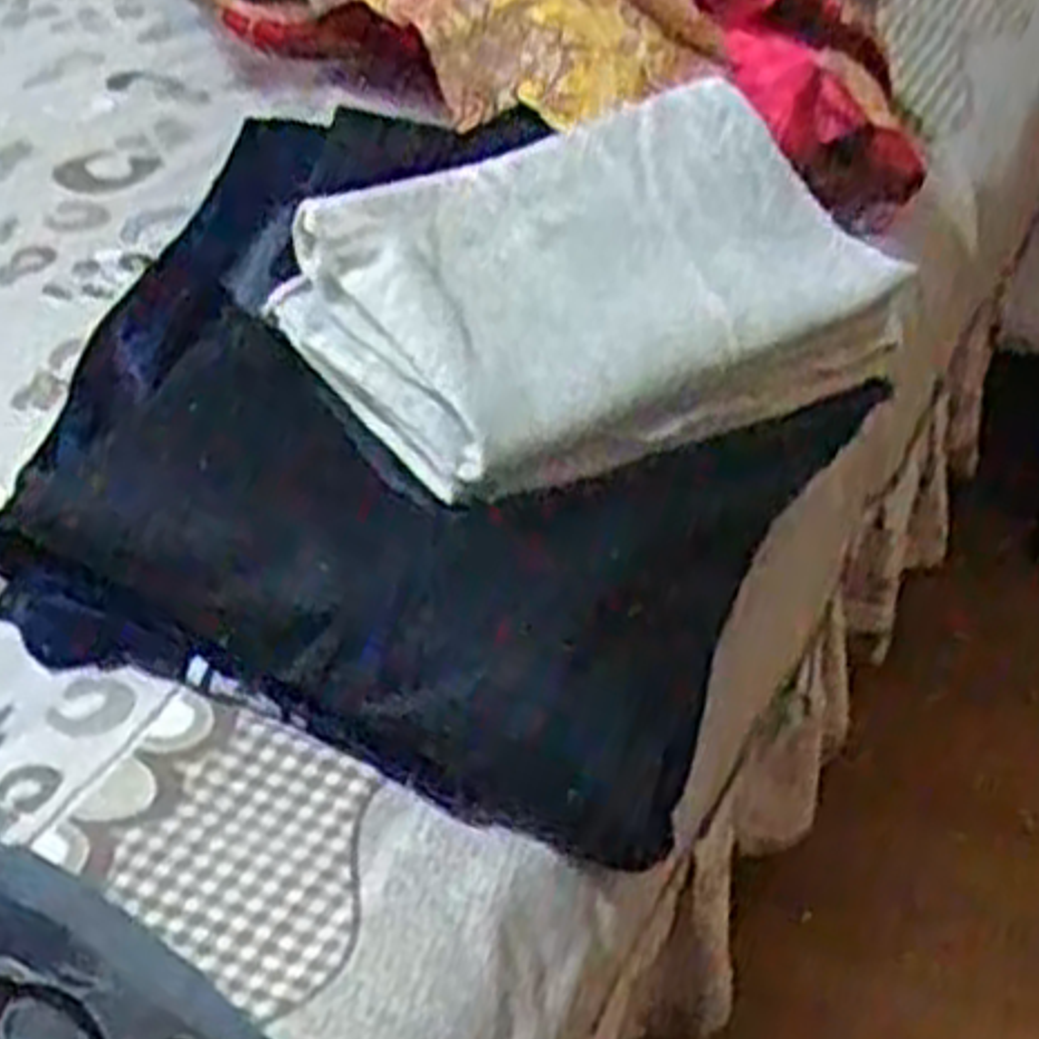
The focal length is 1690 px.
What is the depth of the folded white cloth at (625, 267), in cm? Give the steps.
Opposite edges: (364, 428), (908, 262)
Actual size ≈ 24.9 cm
Size in pixels = sqrt((908 - 364)^2 + (428 - 262)^2) = 569 px
Distance from the camera = focal length * actual size / size in pixels = 1690 * 24.9 / 569 = 74.0 cm
